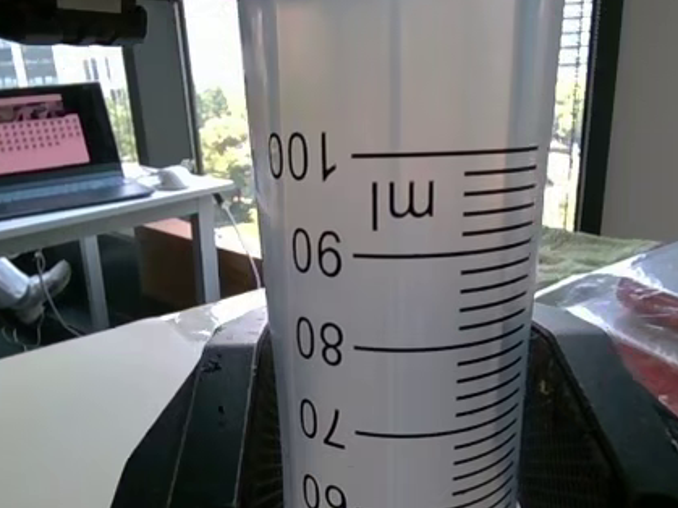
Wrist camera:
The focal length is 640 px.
<question>please estimate depth for the syringe barrel at 385,240
A. 6.7 centimetres
B. 4.2 centimetres</question>
<answer>A</answer>
<question>What depth would a depth sensor at the camera report for the spot at pixel 363,411?
A. 7.3 centimetres
B. 4.3 centimetres</question>
<answer>A</answer>
<question>Depth to the spot at pixel 609,402, please.
A. 12.2 centimetres
B. 6.7 centimetres</question>
<answer>B</answer>
<question>Quick one: depth of the spot at pixel 492,33?
A. 6.5 centimetres
B. 3.5 centimetres</question>
<answer>A</answer>
<question>I need the actual distance from the syringe barrel at 385,240 to the spot at pixel 534,94, not the on-screen one.
A. 2.1 centimetres
B. 1.1 centimetres
C. 0.5 centimetres</question>
<answer>A</answer>
